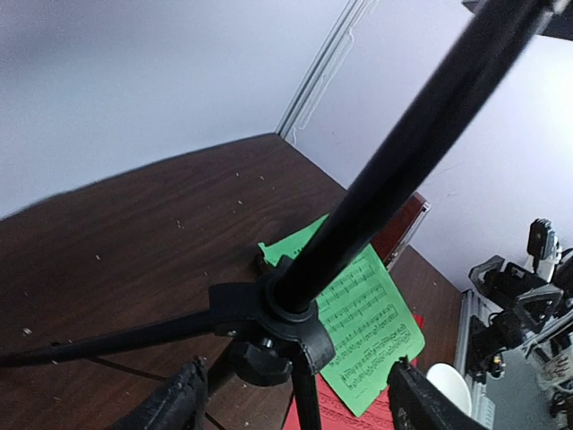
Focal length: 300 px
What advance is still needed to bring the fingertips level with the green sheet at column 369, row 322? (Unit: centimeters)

Moving straight along its axis, the tool tip reaches the level of the green sheet at column 369, row 322 after 29.4 cm.

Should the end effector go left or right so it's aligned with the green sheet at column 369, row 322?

The side of the gripper that the green sheet at column 369, row 322 is on is the right.

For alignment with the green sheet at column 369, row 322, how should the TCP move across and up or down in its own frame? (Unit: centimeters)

The sideways and vertical offset from the gripper's axis to the green sheet at column 369, row 322 is 11.7 cm to the right and 25.6 cm down.

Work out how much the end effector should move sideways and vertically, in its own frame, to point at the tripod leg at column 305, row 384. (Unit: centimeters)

The alignment correction needed for the tripod leg at column 305, row 384 in the gripper frame is 0.4 cm to the right and 5.4 cm down.

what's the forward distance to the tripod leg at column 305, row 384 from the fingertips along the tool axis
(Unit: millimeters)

To be level with the tripod leg at column 305, row 384, the gripper must still advance 34 mm.

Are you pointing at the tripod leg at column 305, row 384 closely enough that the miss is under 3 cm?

No.

